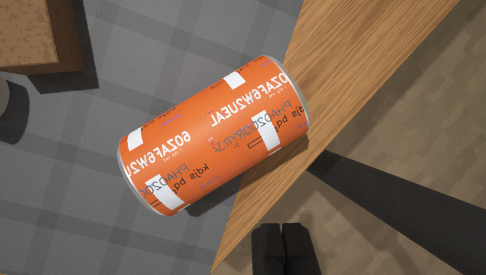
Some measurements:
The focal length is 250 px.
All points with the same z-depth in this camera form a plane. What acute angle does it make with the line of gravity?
80°
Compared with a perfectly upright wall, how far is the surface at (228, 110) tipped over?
67°
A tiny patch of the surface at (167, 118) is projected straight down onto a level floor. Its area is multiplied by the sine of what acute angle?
31°
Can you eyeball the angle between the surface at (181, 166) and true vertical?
87°
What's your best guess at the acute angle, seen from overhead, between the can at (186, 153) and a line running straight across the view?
31°
